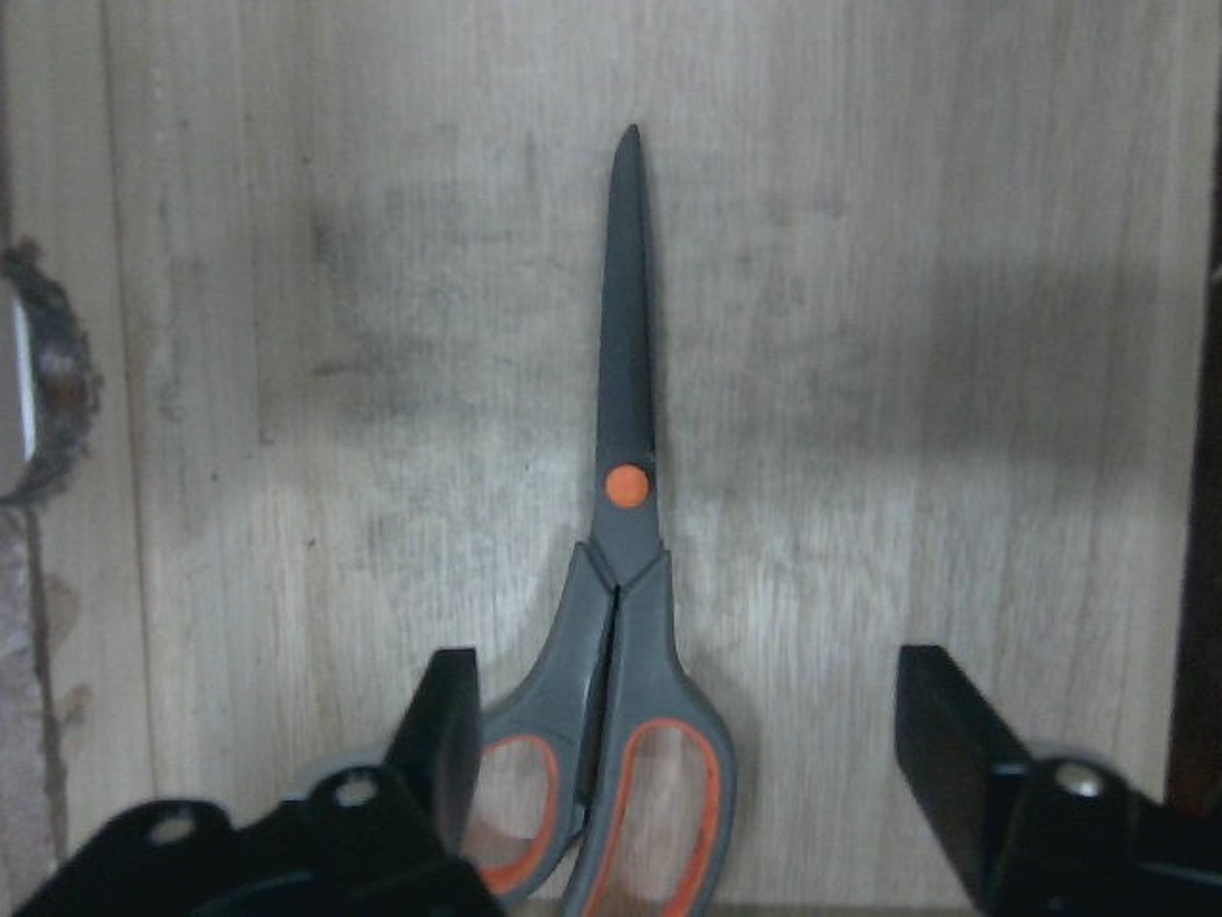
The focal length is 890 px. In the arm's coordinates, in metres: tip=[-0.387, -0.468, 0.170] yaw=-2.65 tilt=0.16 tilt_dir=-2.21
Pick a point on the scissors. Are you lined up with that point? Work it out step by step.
Scissors: pixel (608, 688)
Spot straight below the gripper: (649, 593)
Offset right in the image ≈ -0.010 m
Offset up in the image ≈ -0.023 m
Image right, in the arm's axes = (cos(yaw), sin(yaw)) = (cos(-2.65), sin(-2.65)) = (-0.882, -0.472)
Image up, in the arm's axes = (-sin(yaw), cos(yaw)) = (0.472, -0.882)
Move = offset right × image right + offset up × image up = -0.010 × (-0.882, -0.472) + (-0.023) × (0.472, -0.882) = (-0.002, 0.025) m
Goal = tip + move = (-0.387, -0.468) + (-0.002, 0.025) = (-0.389, -0.443) m
Distance to move = √((-0.002)² + 0.025²) = 0.025 m
Lined up (within 0.02 m)? 0.025 ≥ 0.02, so no
